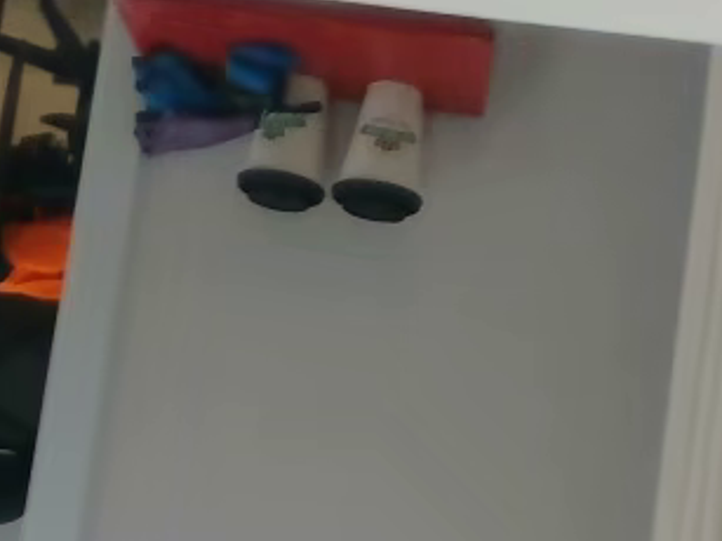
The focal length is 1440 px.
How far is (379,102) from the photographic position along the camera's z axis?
151.6 cm

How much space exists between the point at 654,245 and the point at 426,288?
242 millimetres

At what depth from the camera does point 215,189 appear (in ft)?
5.357

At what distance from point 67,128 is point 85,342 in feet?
5.895

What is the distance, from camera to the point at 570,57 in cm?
161.2

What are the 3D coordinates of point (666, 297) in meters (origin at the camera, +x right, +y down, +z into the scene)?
(0.320, 0.030, 1.558)

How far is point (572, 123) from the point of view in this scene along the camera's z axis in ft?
5.247

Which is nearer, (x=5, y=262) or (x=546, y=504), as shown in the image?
(x=546, y=504)

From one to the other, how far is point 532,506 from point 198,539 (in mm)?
365

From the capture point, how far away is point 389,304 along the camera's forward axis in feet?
5.215

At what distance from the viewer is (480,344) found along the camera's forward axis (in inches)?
61.82

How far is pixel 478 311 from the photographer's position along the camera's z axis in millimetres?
1577

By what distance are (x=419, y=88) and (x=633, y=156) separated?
24.2cm

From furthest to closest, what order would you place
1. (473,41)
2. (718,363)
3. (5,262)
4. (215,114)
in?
(5,262), (215,114), (473,41), (718,363)

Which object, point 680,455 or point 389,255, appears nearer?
point 680,455

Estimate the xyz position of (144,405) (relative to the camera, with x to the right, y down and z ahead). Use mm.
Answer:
(-243, 152, 1603)

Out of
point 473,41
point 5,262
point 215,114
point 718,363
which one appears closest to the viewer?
point 718,363

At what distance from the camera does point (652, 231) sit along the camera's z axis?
157.1 cm

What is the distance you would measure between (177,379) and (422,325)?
0.280 m

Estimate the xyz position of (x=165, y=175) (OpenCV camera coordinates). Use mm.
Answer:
(-223, -109, 1643)

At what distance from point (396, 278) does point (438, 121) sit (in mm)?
181

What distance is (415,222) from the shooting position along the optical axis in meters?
1.601

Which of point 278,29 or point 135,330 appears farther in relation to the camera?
point 135,330
